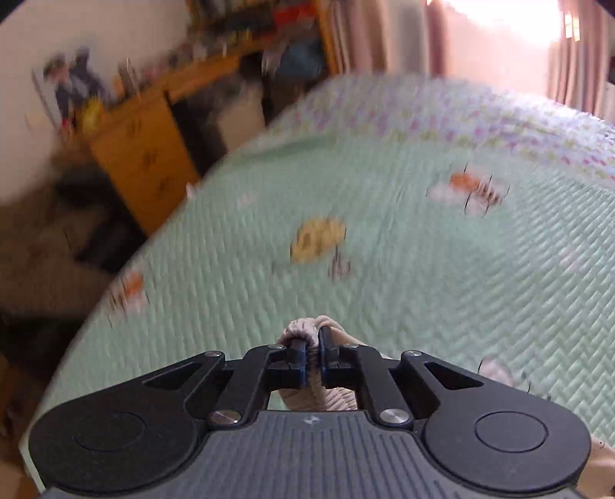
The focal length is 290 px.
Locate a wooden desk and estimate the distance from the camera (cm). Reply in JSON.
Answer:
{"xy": [142, 161], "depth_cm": 100.8}

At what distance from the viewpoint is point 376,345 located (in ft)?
1.029

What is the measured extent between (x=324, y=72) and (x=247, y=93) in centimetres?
55.0

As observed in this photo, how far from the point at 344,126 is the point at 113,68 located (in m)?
1.472

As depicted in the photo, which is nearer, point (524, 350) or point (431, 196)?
point (524, 350)

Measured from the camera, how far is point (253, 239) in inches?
18.08

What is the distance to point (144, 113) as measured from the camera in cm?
93.9

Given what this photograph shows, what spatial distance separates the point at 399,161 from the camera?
55.7cm

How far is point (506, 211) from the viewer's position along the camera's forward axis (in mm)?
410

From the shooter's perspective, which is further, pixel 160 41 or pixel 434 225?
pixel 160 41

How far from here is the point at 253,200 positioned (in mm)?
531

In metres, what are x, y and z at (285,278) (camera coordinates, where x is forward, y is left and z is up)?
(0.399, 0.036, -0.018)

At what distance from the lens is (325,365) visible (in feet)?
0.334

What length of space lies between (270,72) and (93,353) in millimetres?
1993

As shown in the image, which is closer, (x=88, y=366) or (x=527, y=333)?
(x=527, y=333)

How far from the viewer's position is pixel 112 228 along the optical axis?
0.848 m

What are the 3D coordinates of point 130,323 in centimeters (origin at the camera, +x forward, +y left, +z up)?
(38.7, 28.7, -9.3)

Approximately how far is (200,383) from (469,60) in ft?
7.649
